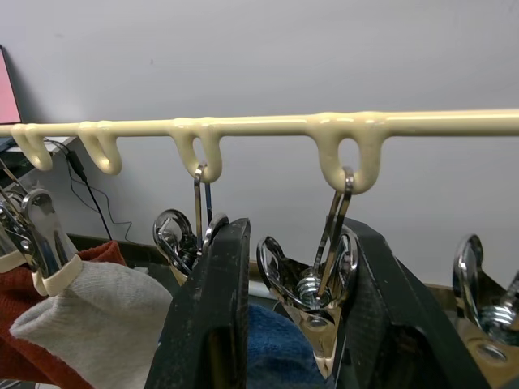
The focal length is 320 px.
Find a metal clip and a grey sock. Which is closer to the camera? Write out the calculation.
Metal clip: pixel (312, 292), depth ≈ 8.7 cm
Grey sock: pixel (101, 326), depth ≈ 15.5 cm
Comparison: 8.7 < 15.5
Closer to the camera: metal clip
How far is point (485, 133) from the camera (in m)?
0.065
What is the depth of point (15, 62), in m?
0.925
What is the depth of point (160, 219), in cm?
11.3
